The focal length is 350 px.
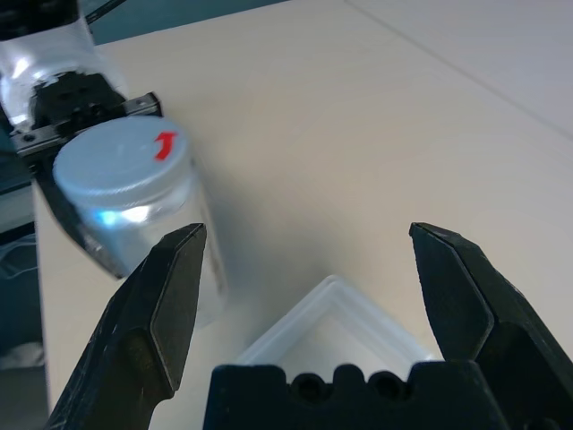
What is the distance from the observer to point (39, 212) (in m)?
0.396

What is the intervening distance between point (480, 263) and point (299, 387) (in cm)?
5.9

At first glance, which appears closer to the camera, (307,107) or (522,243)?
(522,243)

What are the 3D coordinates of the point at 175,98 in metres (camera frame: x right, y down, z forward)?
(-0.161, -0.177, 0.541)

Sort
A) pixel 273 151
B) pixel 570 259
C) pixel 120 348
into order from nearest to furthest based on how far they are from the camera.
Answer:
pixel 120 348
pixel 570 259
pixel 273 151

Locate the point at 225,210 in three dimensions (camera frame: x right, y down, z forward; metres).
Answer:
(-0.060, -0.005, 0.387)

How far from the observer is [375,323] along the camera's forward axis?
0.289 meters

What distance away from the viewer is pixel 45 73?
19.4 cm

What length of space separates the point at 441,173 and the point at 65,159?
0.385 meters

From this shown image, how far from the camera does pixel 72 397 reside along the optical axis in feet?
0.213

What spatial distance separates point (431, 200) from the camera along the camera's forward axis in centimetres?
38.2

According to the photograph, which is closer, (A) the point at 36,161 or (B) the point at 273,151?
(A) the point at 36,161

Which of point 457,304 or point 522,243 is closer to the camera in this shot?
point 457,304

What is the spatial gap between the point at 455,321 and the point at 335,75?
53.8cm

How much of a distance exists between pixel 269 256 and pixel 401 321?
13.2 centimetres

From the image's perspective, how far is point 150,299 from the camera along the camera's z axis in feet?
0.273

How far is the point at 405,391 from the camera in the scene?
6.1cm

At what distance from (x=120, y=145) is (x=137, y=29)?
1110 millimetres

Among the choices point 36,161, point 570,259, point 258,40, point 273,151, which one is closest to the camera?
point 36,161

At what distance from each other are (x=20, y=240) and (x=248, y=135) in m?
1.071

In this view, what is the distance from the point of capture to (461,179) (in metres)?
0.401

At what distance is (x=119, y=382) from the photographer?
0.071 meters

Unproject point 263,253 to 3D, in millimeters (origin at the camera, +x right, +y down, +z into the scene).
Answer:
(-17, 38, 347)
